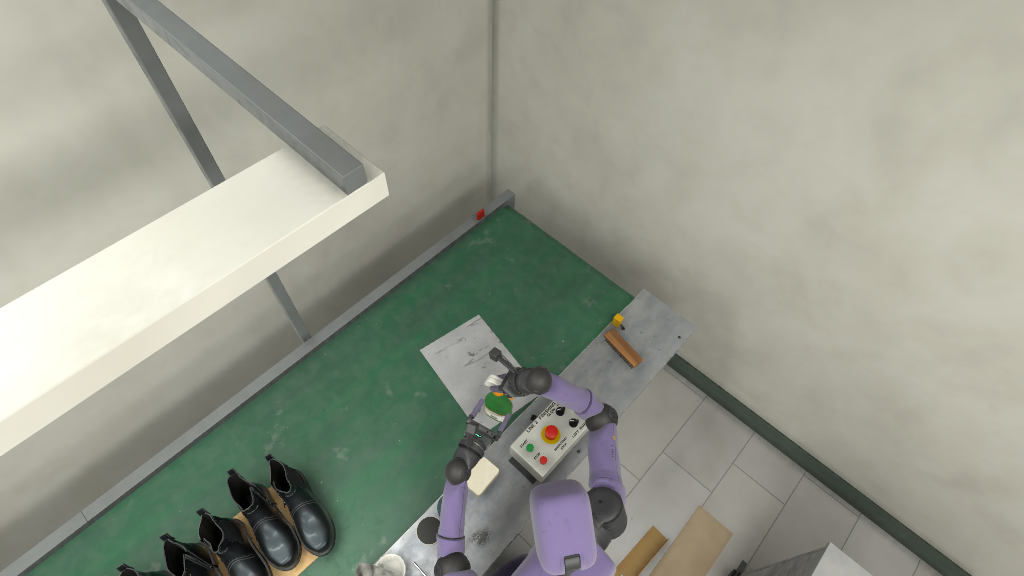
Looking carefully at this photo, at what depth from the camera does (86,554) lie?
1.491m

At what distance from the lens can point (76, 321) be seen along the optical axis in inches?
21.21

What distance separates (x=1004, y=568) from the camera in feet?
6.784

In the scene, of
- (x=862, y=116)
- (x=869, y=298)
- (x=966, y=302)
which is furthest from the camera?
(x=869, y=298)

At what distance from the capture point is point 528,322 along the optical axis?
6.365ft

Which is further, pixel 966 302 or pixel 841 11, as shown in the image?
pixel 966 302

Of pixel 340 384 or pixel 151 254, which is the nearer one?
pixel 151 254

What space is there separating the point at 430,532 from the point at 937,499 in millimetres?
1912

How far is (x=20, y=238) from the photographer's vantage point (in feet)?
4.549

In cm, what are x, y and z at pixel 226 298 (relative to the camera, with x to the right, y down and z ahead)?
(-30.5, 1.1, 59.5)

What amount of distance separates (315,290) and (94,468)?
1.010 m

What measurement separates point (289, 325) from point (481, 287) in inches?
37.28

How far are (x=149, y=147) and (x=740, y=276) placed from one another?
196.3cm

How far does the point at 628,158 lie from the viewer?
84.24 inches

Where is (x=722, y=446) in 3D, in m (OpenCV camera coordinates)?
(0.977, 0.736, 2.585)

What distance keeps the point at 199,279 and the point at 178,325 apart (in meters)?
0.051

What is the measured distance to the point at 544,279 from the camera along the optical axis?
6.704 feet

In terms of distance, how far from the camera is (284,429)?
1.699 meters

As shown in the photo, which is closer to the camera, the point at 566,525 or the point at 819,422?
the point at 566,525

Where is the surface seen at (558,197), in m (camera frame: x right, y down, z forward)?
(0.218, -0.424, 2.611)

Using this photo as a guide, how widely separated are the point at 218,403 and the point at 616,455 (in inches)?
71.36

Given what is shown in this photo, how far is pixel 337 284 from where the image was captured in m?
2.481

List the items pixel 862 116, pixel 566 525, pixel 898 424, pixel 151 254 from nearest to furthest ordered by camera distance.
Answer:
1. pixel 151 254
2. pixel 566 525
3. pixel 862 116
4. pixel 898 424
